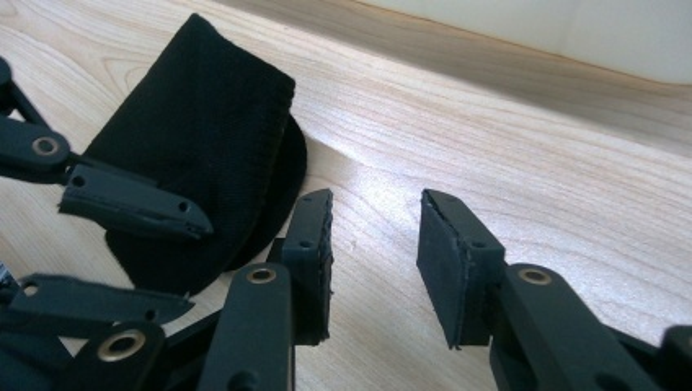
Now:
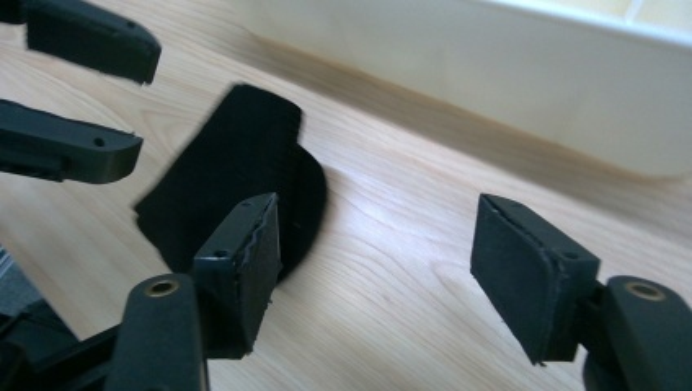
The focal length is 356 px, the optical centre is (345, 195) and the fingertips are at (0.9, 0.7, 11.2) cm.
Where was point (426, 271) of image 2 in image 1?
[400, 211]
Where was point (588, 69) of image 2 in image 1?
out of view
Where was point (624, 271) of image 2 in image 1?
[638, 201]
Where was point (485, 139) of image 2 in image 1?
[475, 59]
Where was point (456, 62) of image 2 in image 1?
out of view
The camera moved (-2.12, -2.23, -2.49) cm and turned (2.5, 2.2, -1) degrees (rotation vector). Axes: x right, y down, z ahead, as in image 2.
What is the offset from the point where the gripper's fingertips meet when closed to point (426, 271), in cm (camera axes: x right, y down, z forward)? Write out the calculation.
In image 1: (400, 211)
Lens distortion: small
Corrected for the turn = (400, 211) rotated by (-2.5, -2.2, 1) degrees = (386, 227)
Parallax in y = 227 - 271 = -44 px
Pixels from centre = 227 - 195 = 32 px
Depth = (focal length * move down - pixels from centre * move ahead) / parallax = (356 * (-2.23) - 32 * (-2.49)) / (-44) = (-793.88 - (-79.68)) / (-44) = -714.2 / (-44) = 16.2 cm
Right of the camera = (x - centre x) * depth / focal length = (426 - 345) * 16.2 / 356 = 3.7 cm
Down from the camera = (y - centre y) * depth / focal length = (271 - 195) * 16.2 / 356 = 3.5 cm
Offset = (right, down, depth) - fingertips = (3.7, 3.5, 16.2) - (0.9, 0.7, 11.2) = (2.8, 2.8, 5.0) cm
Would the fingertips close on that exact spot? no
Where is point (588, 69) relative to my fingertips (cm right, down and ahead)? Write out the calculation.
In image 1: out of view, so can't triangulate
Depth by eye ≈ 11.6 cm
Right of the camera = (x - centre x) * depth / focal length = (588 - 345) * 11.6 / 356 = 7.9 cm
Down from the camera = (y - centre y) * depth / focal length = (69 - 195) * 11.6 / 356 = -4.1 cm
Offset = (right, down, depth) - fingertips = (7.9, -4.1, 11.6) - (0.9, 0.7, 11.2) = (7.0, -4.8, 0.4) cm
Would the fingertips close on that exact spot? no
